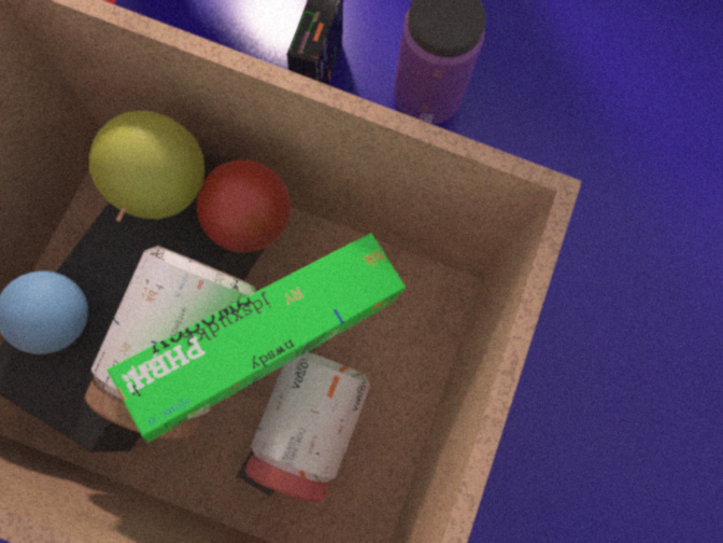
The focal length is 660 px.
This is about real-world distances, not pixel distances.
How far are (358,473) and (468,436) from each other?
8.01 inches

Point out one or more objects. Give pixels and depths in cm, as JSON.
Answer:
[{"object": "jar", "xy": [307, 427], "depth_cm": 47.7}, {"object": "box", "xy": [316, 40], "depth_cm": 57.7}]

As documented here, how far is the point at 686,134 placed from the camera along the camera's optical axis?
2.164 feet

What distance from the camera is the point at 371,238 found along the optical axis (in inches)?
17.05

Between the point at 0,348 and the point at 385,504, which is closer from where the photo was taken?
the point at 0,348

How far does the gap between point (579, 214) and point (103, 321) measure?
0.433 m

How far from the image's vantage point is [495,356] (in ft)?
1.297

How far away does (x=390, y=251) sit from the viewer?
2.011 feet

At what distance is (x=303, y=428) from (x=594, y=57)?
1.577 feet

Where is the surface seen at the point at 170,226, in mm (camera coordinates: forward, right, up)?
(515, -146, 34)

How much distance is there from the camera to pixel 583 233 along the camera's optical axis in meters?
0.628

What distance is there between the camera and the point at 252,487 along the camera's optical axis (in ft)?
1.822

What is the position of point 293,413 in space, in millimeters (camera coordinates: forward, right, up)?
(481, -49, -102)

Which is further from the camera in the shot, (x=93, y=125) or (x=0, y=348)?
(x=93, y=125)

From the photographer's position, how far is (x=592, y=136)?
0.655 m

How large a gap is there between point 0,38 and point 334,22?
267 mm

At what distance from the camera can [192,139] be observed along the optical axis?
0.456 meters

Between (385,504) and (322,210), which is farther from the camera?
(322,210)
